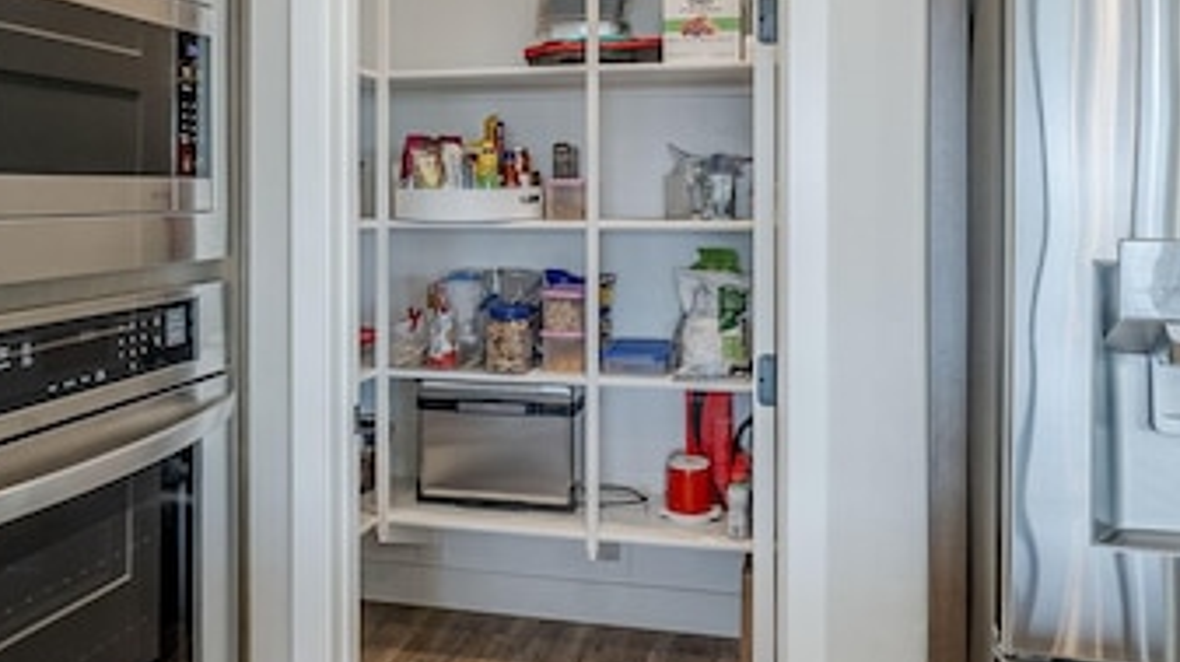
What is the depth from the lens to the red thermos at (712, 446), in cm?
288.5
